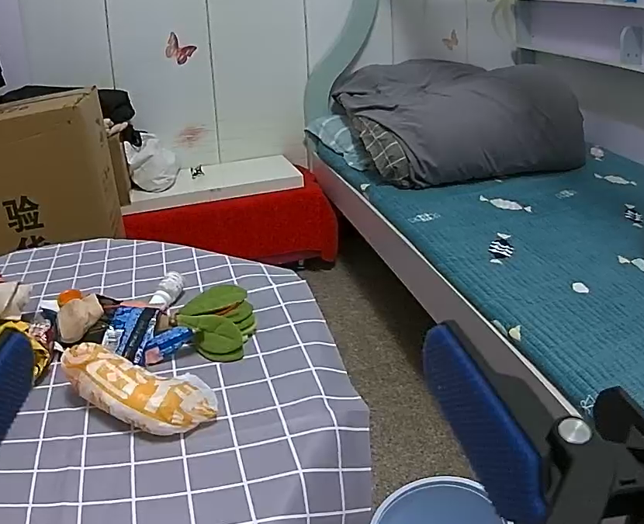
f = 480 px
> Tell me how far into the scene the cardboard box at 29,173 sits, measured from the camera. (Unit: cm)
around 105.8 centimetres
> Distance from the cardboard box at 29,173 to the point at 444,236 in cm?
around 109.9 centimetres
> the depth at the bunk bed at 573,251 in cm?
around 110.9 centimetres
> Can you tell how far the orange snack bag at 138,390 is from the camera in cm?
around 32.7 centimetres
